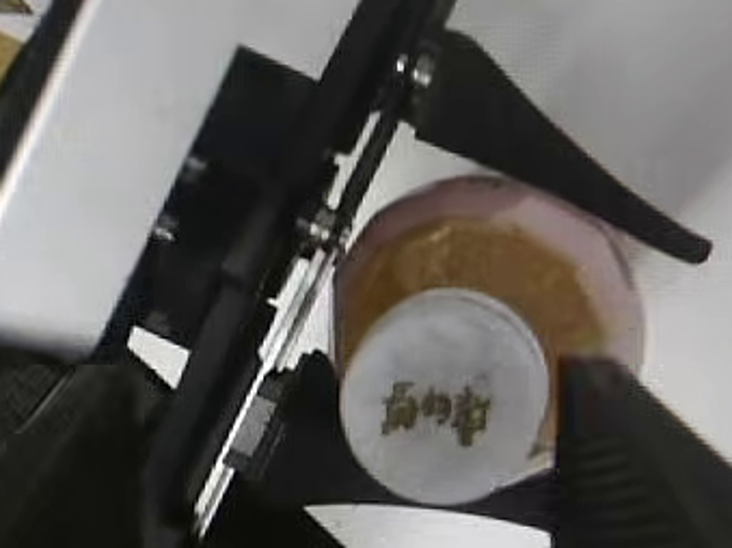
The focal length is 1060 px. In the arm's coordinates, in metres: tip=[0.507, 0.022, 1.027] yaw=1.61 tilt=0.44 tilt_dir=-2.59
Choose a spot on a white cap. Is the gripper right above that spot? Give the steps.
White cap: at (445, 380)
Where the gripper would land: (395, 386)
Gap right in the image ≈ 0.007 m
Gap up in the image ≈ 0.001 m
Image right, in the arm's axes = (cos(yaw), sin(yaw)) = (cos(1.61), sin(1.61)) = (-0.039, 0.999)
Image up, in the arm's axes = (-sin(yaw), cos(yaw)) = (-0.999, -0.039)
Move = gap right × image right + gap up × image up = 0.007 × (-0.039, 0.999) + 0.001 × (-0.999, -0.039) = (-0.001, 0.007) m
Target = tip + move = (0.507, 0.022) + (-0.001, 0.007) = (0.506, 0.029) m
Distance to move = √((-0.001)² + 0.007²) = 0.007 m
Lined up (within 0.02 m)? 0.007 < 0.02, so yes
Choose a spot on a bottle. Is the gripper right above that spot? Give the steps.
Bottle: at (461, 423)
Where the gripper would land: (395, 386)
Gap right in the image ≈ 0.009 m
Gap up in the image ≈ -0.005 m
Image right, in the arm's axes = (cos(yaw), sin(yaw)) = (cos(1.61), sin(1.61)) = (-0.039, 0.999)
Image up, in the arm's axes = (-sin(yaw), cos(yaw)) = (-0.999, -0.039)
Move = gap right × image right + gap up × image up = 0.009 × (-0.039, 0.999) + (-0.005) × (-0.999, -0.039) = (0.005, 0.009) m
Target = tip + move = (0.507, 0.022) + (0.005, 0.009) = (0.512, 0.031) m
Distance to move = √(0.005² + 0.009²) = 0.010 m
Lined up (within 0.02 m)? 0.010 < 0.02, so yes
